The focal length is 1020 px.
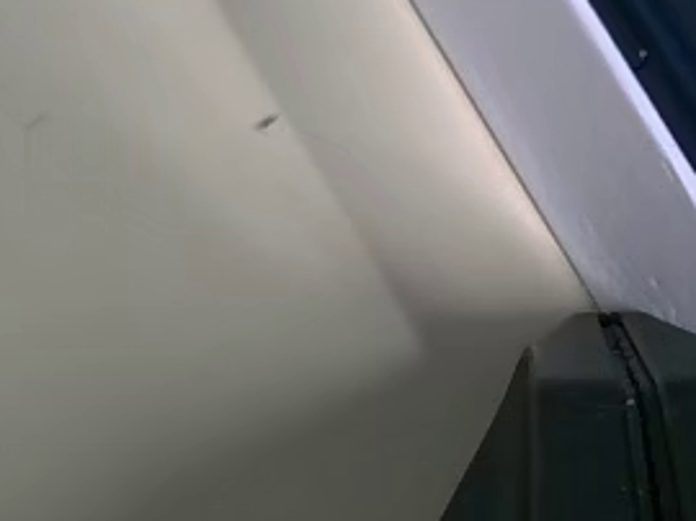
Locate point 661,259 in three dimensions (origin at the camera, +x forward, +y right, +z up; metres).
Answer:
(0.089, 0.028, 0.000)

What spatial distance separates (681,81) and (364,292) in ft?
0.117

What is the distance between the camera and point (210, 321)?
9.2cm

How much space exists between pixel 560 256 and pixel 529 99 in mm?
16

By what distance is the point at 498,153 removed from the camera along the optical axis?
0.104 m

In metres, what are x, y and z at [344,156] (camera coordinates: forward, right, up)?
(0.102, 0.000, 0.010)

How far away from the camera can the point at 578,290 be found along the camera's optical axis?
100mm

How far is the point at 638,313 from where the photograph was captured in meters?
0.094

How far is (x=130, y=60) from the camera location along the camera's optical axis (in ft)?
0.322

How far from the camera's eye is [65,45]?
0.096 metres

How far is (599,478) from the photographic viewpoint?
0.066m

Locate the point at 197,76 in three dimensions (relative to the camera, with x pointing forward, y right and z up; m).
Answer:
(0.100, -0.014, 0.018)

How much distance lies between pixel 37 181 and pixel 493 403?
0.149 feet

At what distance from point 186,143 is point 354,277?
20 millimetres

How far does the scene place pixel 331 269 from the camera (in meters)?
0.097

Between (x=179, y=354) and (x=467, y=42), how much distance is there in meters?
0.041

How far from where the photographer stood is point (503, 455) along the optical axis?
0.071 meters
